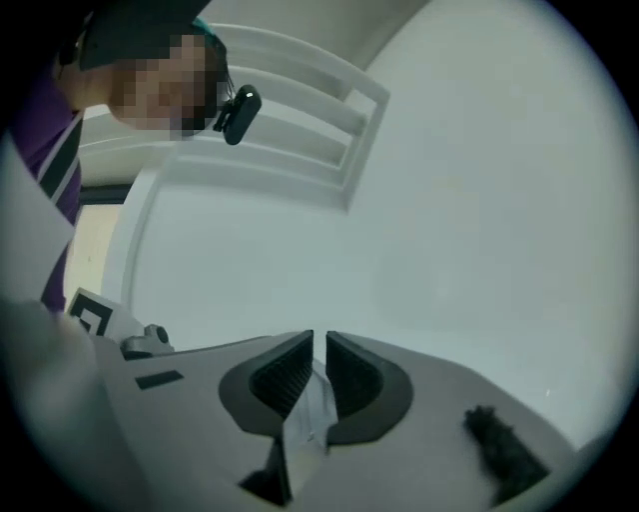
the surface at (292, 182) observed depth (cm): 71.0
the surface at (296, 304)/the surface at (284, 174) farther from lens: surface at (284, 174)
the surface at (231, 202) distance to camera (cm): 54.5
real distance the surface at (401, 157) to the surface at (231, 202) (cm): 69.2
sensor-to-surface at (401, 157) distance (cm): 46.8
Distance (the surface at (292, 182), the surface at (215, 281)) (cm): 56.9
